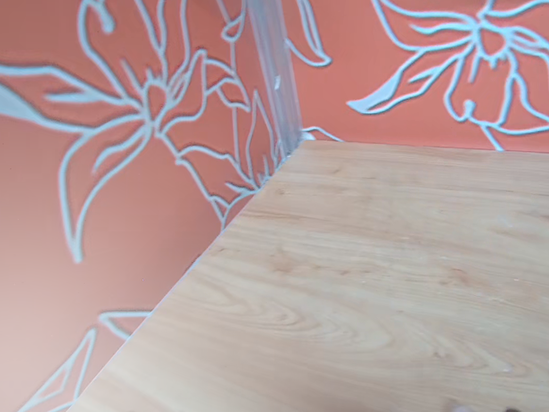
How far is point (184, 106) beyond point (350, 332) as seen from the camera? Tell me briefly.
0.159 m farther.
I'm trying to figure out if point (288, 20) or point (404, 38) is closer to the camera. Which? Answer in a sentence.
Point (404, 38) is closer to the camera.
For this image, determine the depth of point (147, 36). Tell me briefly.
0.408 m from the camera.
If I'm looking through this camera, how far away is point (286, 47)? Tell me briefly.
Estimated at 0.586 m.
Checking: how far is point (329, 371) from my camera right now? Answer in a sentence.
It's roughly 0.276 m from the lens.
